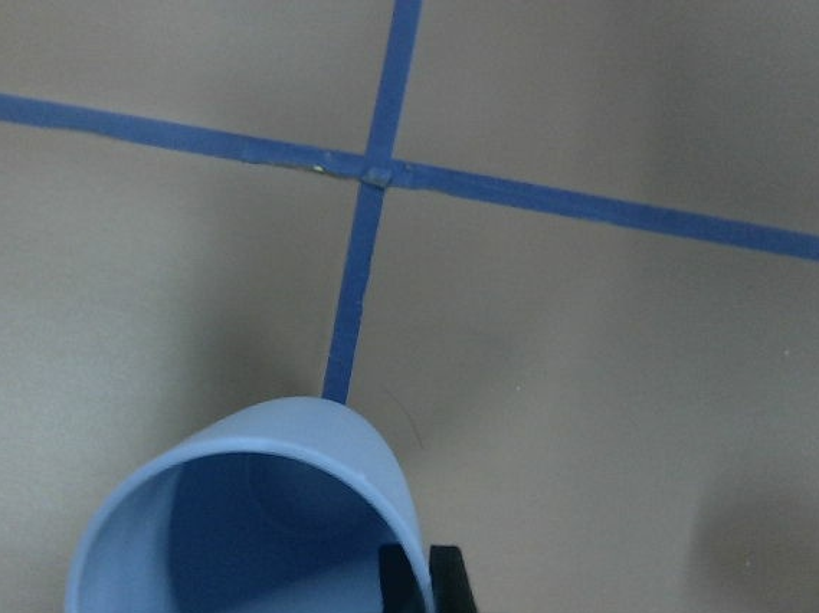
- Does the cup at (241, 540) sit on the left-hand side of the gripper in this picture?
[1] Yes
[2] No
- [1] Yes
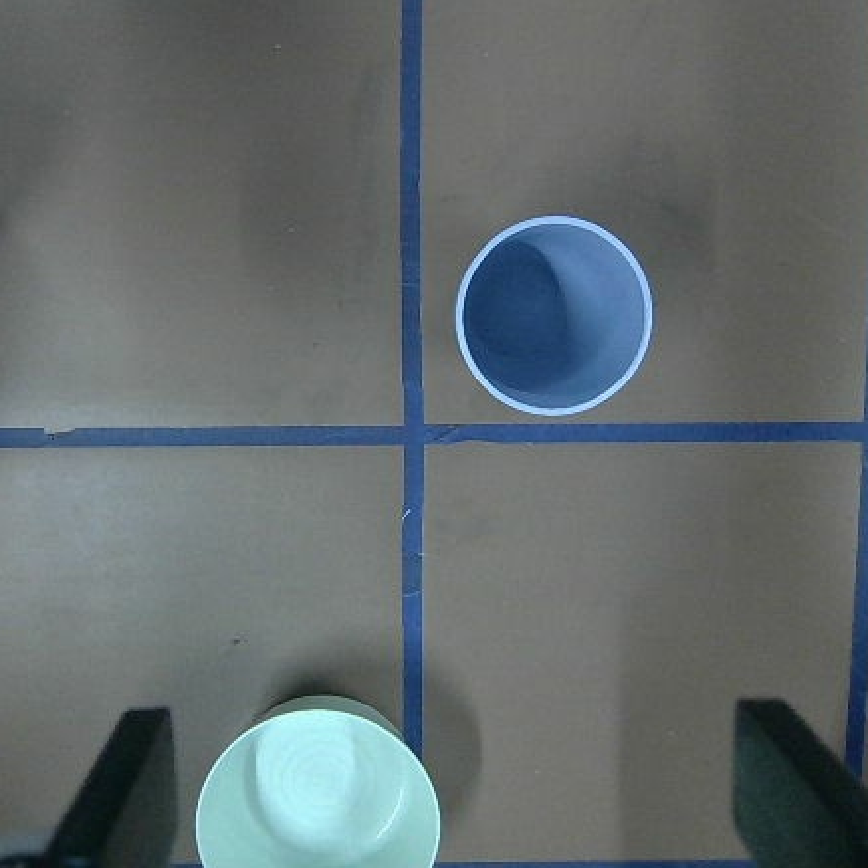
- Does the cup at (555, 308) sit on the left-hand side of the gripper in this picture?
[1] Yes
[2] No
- [2] No
